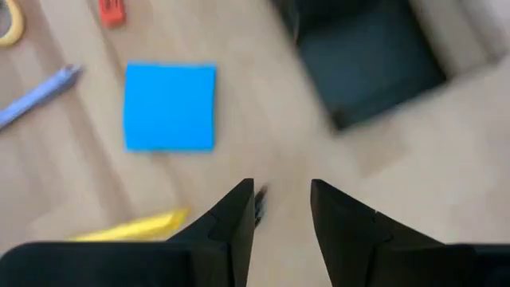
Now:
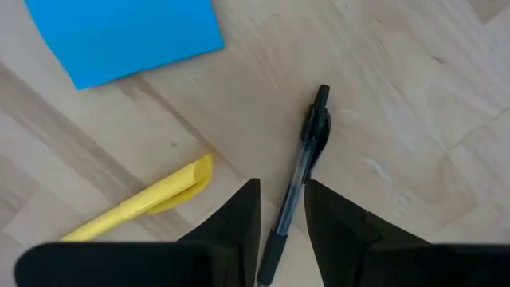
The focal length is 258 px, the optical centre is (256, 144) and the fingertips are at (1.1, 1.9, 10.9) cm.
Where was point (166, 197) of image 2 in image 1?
[147, 229]
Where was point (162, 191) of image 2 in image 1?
[146, 225]
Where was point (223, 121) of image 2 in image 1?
[202, 192]
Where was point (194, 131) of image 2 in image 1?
[182, 193]
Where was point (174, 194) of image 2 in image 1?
[153, 228]
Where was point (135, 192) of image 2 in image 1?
[127, 222]
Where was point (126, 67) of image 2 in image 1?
[157, 146]
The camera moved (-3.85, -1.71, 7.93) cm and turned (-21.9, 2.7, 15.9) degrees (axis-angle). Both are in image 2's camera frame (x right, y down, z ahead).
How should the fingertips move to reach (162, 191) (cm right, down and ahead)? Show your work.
Match in image 1: (146, 225)
Lens distortion: small
Without the rotation = (146, 225) rotated by (21.9, -2.7, -15.9) degrees = (151, 153)
Parallax in y = 153 − 191 = -38 px
Pixels from centre = 153 − 144 = 9 px
Depth = (focal length × move down − pixels from centre × move ahead) / parallax = (258 × (-1.71) − 9 × 7.93) / (-38) = (-441.18 − 71.37) / (-38) = -512.55 / (-38) = 13.5 cm
Right of the camera = (x − centre x) × depth / focal length = (162 − 256) × 13.5 / 258 = -4.9 cm
Down from the camera = (y − centre y) × depth / focal length = (191 − 144) × 13.5 / 258 = 2.5 cm
From the fingertips = (right, down, depth) − fingertips = (-4.9, 2.5, 13.5) − (1.1, 1.9, 10.9) = (-6.0, 0.6, 2.6) cm
Between the fingers? no
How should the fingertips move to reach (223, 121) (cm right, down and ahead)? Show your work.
Match in image 1: (202, 192)
Lens distortion: small
Without the rotation = (202, 192) rotated by (21.9, -2.7, -15.9) degrees = (191, 108)
Parallax in x = 191 − 223 = -32 px
Pixels from centre = 191 − 256 = -65 px
Depth = (focal length × move right − pixels from centre × move ahead) / parallax = (258 × (-3.85) − (-65) × 7.93) / (-32) = (-993.3 − (-515.45)) / (-32) = -477.85 / (-32) = 14.9 cm
Right of the camera = (x − centre x) × depth / focal length = (223 − 256) × 14.9 / 258 = -1.9 cm
Down from the camera = (y − centre y) × depth / focal length = (121 − 144) × 14.9 / 258 = -1.3 cm
From the fingertips = (right, down, depth) − fingertips = (-1.9, -1.3, 14.9) − (1.1, 1.9, 10.9) = (-3.0, -3.2, 4.0) cm
Between the fingers? no
